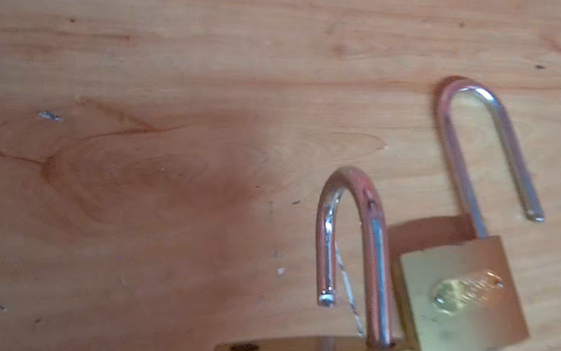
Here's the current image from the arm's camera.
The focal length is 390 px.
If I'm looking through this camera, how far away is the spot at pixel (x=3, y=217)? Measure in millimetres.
I'd estimate 156 millimetres.
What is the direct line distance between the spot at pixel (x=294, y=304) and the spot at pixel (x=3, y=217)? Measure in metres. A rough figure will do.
Best guess: 0.12 metres.
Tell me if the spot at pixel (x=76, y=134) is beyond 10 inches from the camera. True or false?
false
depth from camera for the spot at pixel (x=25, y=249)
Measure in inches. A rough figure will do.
The spot at pixel (x=25, y=249) sits about 6 inches away.
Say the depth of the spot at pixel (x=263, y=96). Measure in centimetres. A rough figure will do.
Maybe 19 centimetres.
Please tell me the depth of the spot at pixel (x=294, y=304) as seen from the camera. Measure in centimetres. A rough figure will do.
Somewhere near 16 centimetres.
